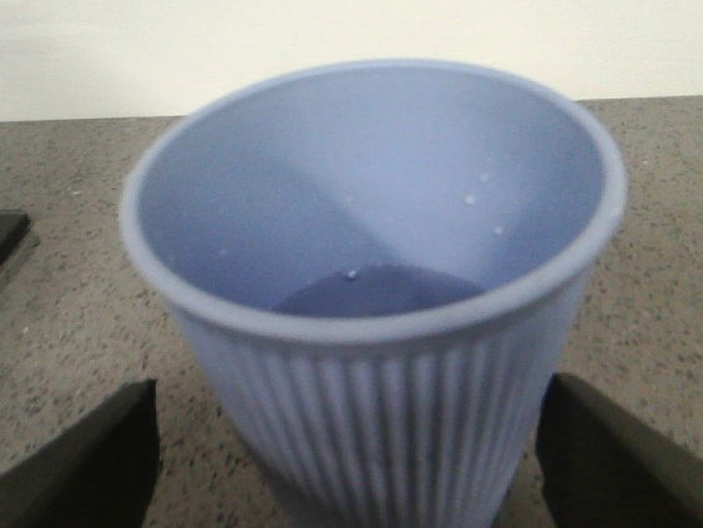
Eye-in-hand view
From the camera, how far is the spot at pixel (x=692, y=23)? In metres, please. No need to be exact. ~0.30 m
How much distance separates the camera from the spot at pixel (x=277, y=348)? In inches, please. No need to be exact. ~3 in
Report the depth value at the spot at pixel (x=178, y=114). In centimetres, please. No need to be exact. ~37 cm
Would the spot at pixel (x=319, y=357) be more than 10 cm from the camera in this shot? no
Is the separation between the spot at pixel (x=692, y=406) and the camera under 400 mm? yes
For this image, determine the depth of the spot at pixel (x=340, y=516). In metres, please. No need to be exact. ~0.11 m
